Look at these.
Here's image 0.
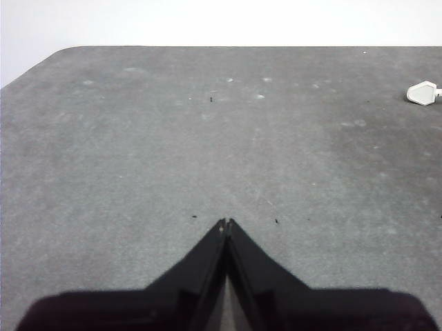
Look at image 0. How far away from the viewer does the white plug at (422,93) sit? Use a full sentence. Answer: The depth at the white plug at (422,93) is 44.8 cm.
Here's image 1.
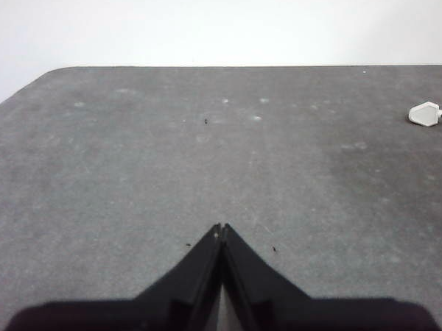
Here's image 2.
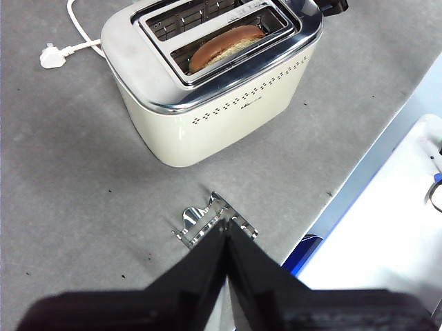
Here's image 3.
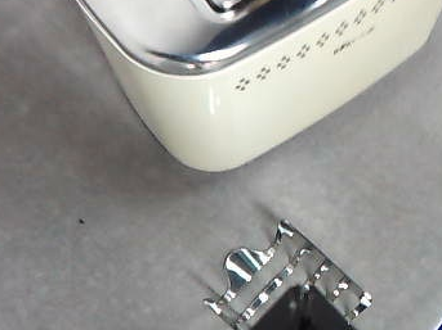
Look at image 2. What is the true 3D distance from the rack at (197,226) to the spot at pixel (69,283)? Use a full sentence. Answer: The actual distance between the rack at (197,226) and the spot at pixel (69,283) is close to 18.1 cm.
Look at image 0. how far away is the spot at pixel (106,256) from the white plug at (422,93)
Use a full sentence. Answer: The actual distance between the white plug at (422,93) and the spot at pixel (106,256) is close to 45.9 cm.
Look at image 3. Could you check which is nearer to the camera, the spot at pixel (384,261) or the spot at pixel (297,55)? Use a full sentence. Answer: Looking at the spot at pixel (384,261) and the spot at pixel (297,55), what sits nearer the lens is the spot at pixel (297,55).
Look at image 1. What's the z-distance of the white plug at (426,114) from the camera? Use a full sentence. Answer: The white plug at (426,114) is at a depth of 46.1 cm.
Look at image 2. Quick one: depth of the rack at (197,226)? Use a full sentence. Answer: From where the picture was taken, the rack at (197,226) is about 45.2 cm away.
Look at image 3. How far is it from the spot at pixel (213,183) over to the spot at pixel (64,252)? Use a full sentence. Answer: The spot at pixel (213,183) and the spot at pixel (64,252) sit about 12.0 cm from each other.
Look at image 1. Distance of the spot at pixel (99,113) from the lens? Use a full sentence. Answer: As far as I can tell, the spot at pixel (99,113) is 50.8 cm from the camera.
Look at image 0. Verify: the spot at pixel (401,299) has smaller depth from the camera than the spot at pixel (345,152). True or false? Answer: True
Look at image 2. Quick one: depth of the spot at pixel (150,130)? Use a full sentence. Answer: The range from the camera to the spot at pixel (150,130) is 37.4 cm.
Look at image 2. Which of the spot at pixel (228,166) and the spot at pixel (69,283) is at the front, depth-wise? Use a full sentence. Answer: Between the spot at pixel (228,166) and the spot at pixel (69,283), the lens is nearest to the spot at pixel (69,283).
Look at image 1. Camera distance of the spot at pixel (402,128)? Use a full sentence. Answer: The distance between the lens and the spot at pixel (402,128) is 45.7 cm.
